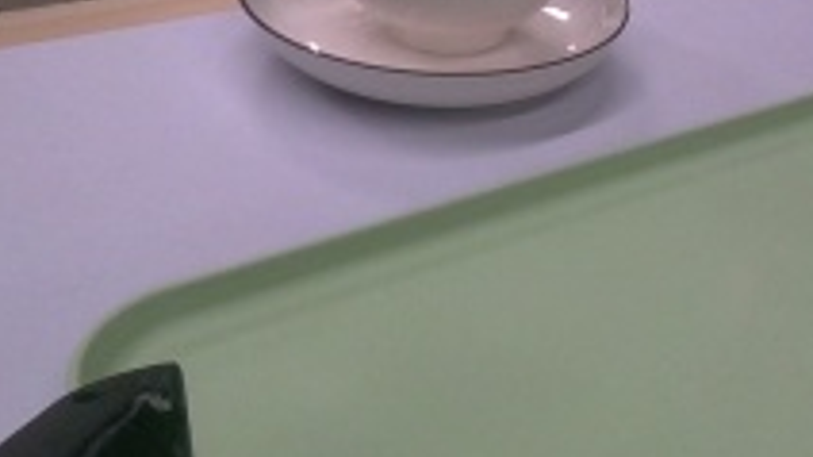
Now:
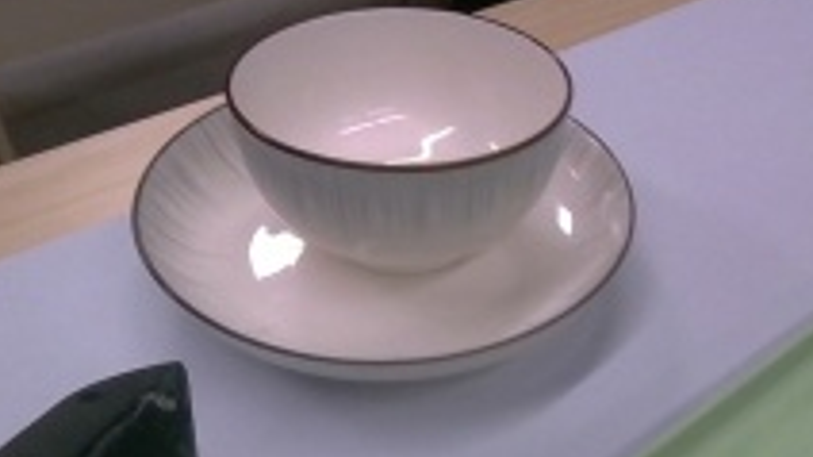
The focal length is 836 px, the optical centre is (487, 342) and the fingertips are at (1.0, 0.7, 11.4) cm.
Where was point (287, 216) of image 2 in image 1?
out of view
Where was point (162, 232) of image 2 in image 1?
[261, 3]
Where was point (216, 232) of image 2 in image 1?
[298, 17]
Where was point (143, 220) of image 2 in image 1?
out of view
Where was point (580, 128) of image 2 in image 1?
out of view
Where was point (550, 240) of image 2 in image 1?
[551, 32]
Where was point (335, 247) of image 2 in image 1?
[389, 15]
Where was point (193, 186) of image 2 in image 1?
out of view
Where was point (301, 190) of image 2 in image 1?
out of view
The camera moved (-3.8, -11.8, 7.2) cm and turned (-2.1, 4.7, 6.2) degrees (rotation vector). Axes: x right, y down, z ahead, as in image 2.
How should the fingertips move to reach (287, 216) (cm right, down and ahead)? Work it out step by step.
Same point in image 1: out of view, so can't triangulate
Depth ≈ 27.1 cm
Right of the camera = (x - centre x) * depth / focal length = (287 - 487) * 27.1 / 836 = -6.5 cm
Down from the camera = (y - centre y) * depth / focal length = (216 - 342) * 27.1 / 836 = -4.1 cm
From the fingertips = (right, down, depth) - fingertips = (-6.5, -4.1, 27.1) - (1.0, 0.7, 11.4) = (-7.5, -4.8, 15.7) cm
Between the fingers? no
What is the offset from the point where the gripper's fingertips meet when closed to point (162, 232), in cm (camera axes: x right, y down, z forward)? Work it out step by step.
Same point in image 1: (261, 3)
Lens distortion: small
With the camera's turn undone = (261, 3) rotated by (2.1, -4.7, -6.2) degrees = (142, -12)
Parallax in y = -12 - 232 = -244 px
Pixels from centre = -12 - 342 = -354 px
Depth = (focal length * move down - pixels from centre * move ahead) / parallax = (836 * (-11.8) - (-354) * 7.2) / (-244) = (-9864.8 - (-2548.8)) / (-244) = -7316 / (-244) = 30.0 cm
Right of the camera = (x - centre x) * depth / focal length = (162 - 487) * 30.0 / 836 = -11.7 cm
Down from the camera = (y - centre y) * depth / focal length = (232 - 342) * 30.0 / 836 = -3.9 cm
From the fingertips = (right, down, depth) - fingertips = (-11.7, -3.9, 30.0) - (1.0, 0.7, 11.4) = (-12.7, -4.6, 18.6) cm
Between the fingers? no
